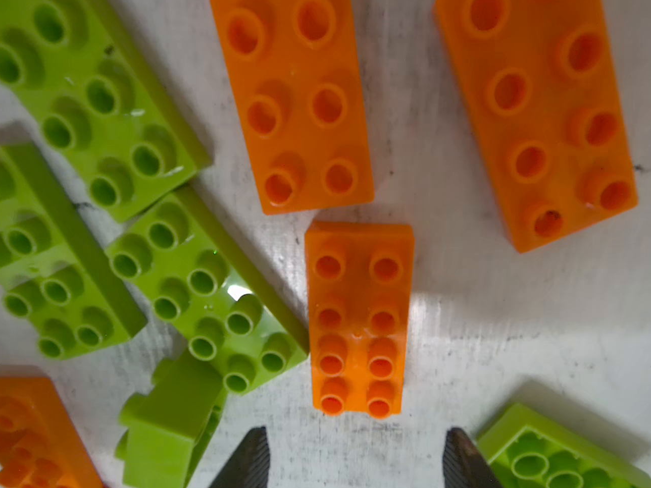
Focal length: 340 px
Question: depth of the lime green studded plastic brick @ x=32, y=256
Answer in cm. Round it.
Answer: 11 cm

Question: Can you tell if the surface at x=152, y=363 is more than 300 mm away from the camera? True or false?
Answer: false

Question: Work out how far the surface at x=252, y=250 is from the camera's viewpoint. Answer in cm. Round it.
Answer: 12 cm

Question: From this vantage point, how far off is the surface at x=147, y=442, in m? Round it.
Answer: 0.11 m

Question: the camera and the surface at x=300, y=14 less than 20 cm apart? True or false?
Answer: true

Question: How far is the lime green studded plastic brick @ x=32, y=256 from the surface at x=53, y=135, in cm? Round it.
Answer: 4 cm

